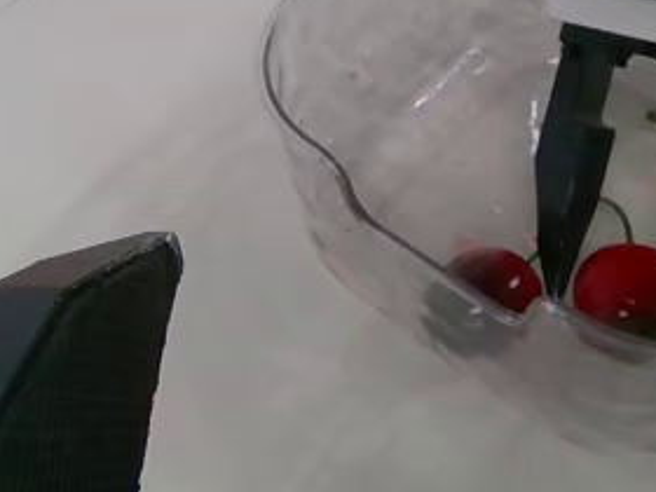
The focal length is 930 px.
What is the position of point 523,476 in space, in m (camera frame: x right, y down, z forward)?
(0.050, 0.059, 0.238)

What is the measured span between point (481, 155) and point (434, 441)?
0.097 m

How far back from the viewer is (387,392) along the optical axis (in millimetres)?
255

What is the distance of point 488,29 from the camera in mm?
321

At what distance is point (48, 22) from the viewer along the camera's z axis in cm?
35.7

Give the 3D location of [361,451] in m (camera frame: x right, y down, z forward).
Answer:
(0.009, 0.054, 0.247)

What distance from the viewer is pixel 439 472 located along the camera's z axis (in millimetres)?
242

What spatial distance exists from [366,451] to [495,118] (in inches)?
4.76

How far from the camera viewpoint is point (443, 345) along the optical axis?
0.838ft

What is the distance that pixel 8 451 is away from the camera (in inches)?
2.56

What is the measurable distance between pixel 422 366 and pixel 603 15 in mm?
120

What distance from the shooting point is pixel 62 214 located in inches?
11.87

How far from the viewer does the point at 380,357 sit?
26.1cm

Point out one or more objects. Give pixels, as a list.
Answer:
- clear bowl (364, 256)

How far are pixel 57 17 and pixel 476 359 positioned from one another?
21.5cm
